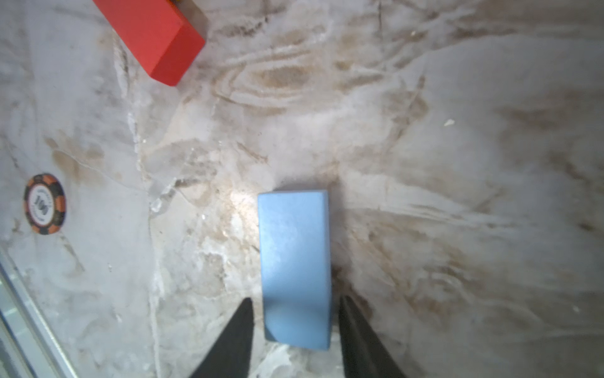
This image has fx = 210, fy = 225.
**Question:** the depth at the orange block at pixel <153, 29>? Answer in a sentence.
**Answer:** Judging by eye, the orange block at pixel <153, 29> is 0.099 m from the camera.

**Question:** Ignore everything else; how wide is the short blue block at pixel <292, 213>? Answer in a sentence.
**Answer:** A gripper closing on the short blue block at pixel <292, 213> needs an opening of about 0.028 m.

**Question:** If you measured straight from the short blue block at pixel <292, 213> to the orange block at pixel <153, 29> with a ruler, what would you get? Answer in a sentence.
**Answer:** The real-world distance between the short blue block at pixel <292, 213> and the orange block at pixel <153, 29> is approximately 0.103 m.

